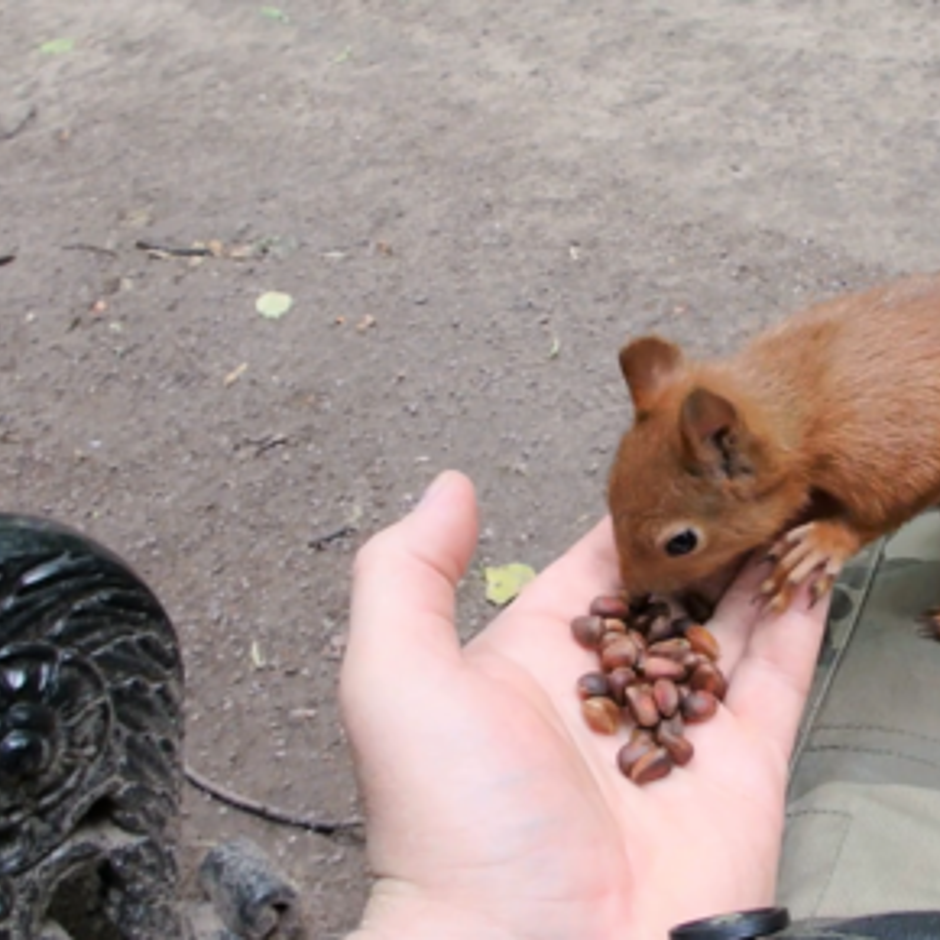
Query: Along the viewing direction, how far away is the twig near (267, 808), in centimetres? Return JSON.
Result: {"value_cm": 87.7}
Query: nearer the camera? the spot at pixel (841, 679) or the spot at pixel (325, 504)
Return JSON.
Result: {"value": "spot at pixel (841, 679)"}
Query: How far are the spot at pixel (841, 679) and the twig near (267, 808) from each other, in centimetres? Return JSON.
Result: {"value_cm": 28.9}
Query: What is the depth value of the pile of nuts near (646, 682), in centimetres? Return JSON.
Result: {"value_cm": 70.1}
Query: Tell me the distance between the camera and the spot at pixel (34, 374). In centimetres, please. Return JSON.
Result: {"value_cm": 112.5}
Query: Range to the spot at pixel (118, 708), in centimetres? Return JSON.
Result: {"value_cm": 62.1}
